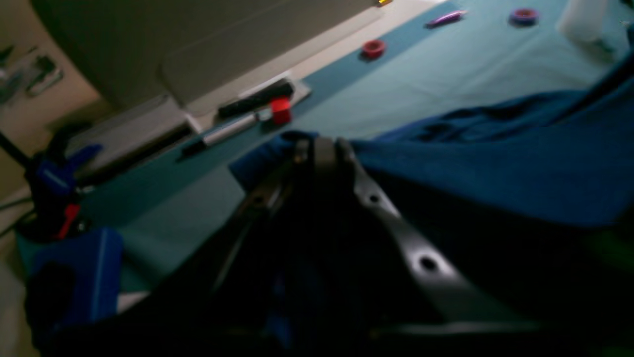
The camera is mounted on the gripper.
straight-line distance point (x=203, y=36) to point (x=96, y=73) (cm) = 18.2
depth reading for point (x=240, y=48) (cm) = 54.1
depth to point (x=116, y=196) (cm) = 42.3
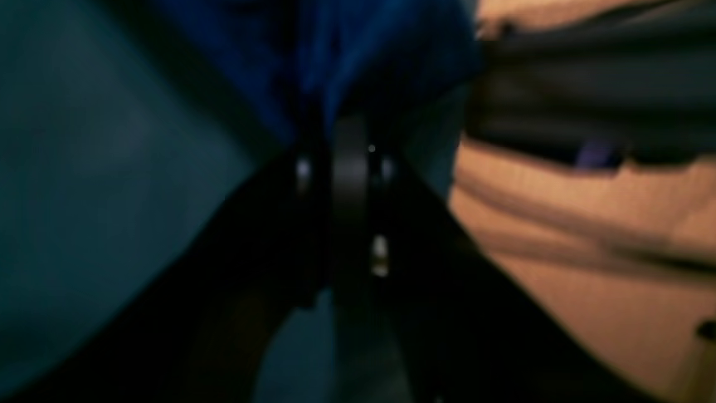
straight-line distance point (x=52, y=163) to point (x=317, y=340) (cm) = 10.8
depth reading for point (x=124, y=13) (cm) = 12.5
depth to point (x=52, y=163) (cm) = 12.7
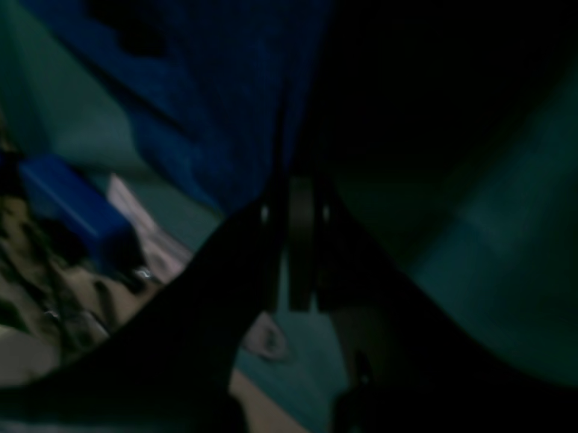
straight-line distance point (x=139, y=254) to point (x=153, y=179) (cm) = 10.9
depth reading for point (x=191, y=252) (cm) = 26.6
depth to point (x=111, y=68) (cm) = 21.3
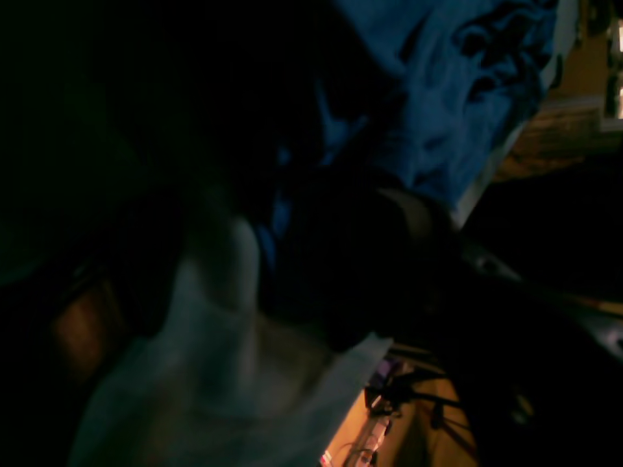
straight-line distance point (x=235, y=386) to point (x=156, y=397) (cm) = 3.4
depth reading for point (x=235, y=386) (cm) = 13.6
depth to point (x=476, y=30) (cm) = 26.1
